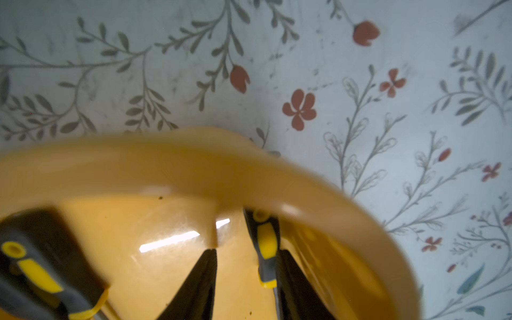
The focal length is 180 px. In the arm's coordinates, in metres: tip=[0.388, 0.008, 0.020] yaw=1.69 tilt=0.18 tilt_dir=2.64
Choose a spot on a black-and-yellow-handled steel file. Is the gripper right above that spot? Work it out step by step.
Black-and-yellow-handled steel file: pixel (38, 243)
Going straight down, the gripper lands at: (247, 247)
Error right in the picture ≈ -0.096 m
Error up in the picture ≈ 0.016 m
Picture right, in the arm's axes = (cos(yaw), sin(yaw)) = (cos(1.69), sin(1.69)) = (-0.119, 0.993)
Picture up, in the arm's axes = (-sin(yaw), cos(yaw)) = (-0.993, -0.119)
Move = error right · picture right + error up · picture up = -0.096 · (-0.119, 0.993) + 0.016 · (-0.993, -0.119) = (-0.004, -0.097) m
New position = tip + move = (0.388, 0.008) + (-0.004, -0.097) = (0.384, -0.089) m
Distance to move = √((-0.004)² + (-0.097)²) = 0.097 m
Lined up (within 0.02 m)? 0.097 ≥ 0.02, so no
